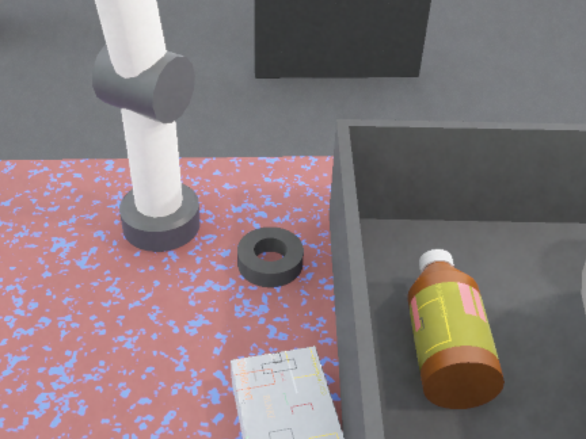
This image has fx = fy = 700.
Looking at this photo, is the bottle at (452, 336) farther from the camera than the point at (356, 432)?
yep
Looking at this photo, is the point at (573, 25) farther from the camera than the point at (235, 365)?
yep
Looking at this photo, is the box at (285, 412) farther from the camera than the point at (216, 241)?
nope
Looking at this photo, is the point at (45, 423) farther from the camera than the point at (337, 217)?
nope
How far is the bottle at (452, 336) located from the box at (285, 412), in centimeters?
around 14.0 cm
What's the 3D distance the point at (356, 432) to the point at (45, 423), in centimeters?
around 25.0 cm
